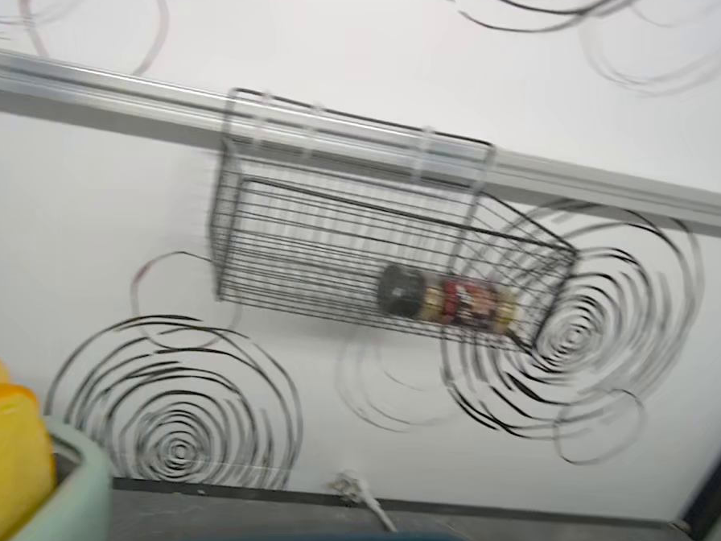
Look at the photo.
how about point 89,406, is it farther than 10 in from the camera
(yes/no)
yes
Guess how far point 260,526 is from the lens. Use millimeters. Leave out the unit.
595
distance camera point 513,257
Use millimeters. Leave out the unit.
674
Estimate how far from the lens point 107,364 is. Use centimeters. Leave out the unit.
57.5
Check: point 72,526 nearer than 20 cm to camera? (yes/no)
no
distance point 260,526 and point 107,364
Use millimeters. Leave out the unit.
247
